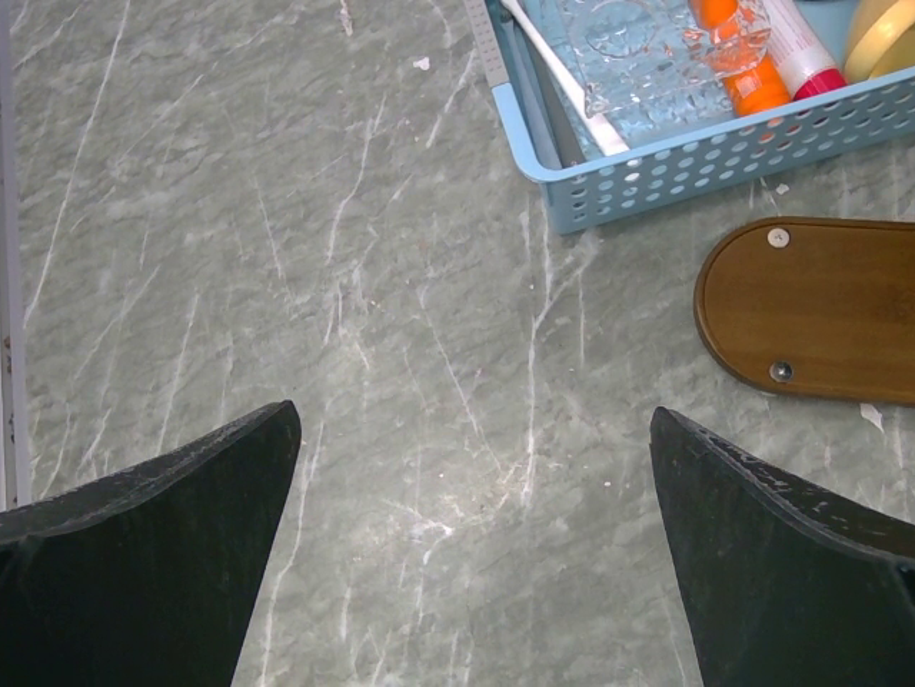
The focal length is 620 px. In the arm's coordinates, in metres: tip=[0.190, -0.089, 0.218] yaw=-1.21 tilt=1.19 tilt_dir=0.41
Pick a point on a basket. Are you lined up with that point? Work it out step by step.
Basket: at (614, 186)
Going straight down, the gripper lands at: (529, 488)
Error right in the picture ≈ 0.050 m
Error up in the picture ≈ 0.153 m
Picture right, in the arm's axes = (cos(yaw), sin(yaw)) = (cos(-1.21), sin(-1.21)) = (0.353, -0.936)
Picture up, in the arm's axes = (-sin(yaw), cos(yaw)) = (0.936, 0.353)
Move = error right × picture right + error up × picture up = 0.050 × (0.353, -0.936) + 0.153 × (0.936, 0.353) = (0.161, 0.007) m
Target = tip + move = (0.190, -0.089) + (0.161, 0.007) = (0.351, -0.082) m
Distance to move = √(0.161² + 0.007²) = 0.161 m
Lined up (within 0.02 m)? 0.161 ≥ 0.02, so no
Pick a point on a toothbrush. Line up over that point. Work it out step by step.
Toothbrush: at (572, 92)
Going straight down, the gripper lands at: (529, 488)
Error right in the picture ≈ 0.031 m
Error up in the picture ≈ 0.248 m
Picture right, in the arm's axes = (cos(yaw), sin(yaw)) = (cos(-1.21), sin(-1.21)) = (0.353, -0.936)
Picture up, in the arm's axes = (-sin(yaw), cos(yaw)) = (0.936, 0.353)
Move = error right × picture right + error up × picture up = 0.031 × (0.353, -0.936) + 0.248 × (0.936, 0.353) = (0.243, 0.059) m
Target = tip + move = (0.190, -0.089) + (0.243, 0.059) = (0.433, -0.030) m
Distance to move = √(0.243² + 0.059²) = 0.250 m
Lined up already (within 0.02 m)? 0.250 ≥ 0.02, so no
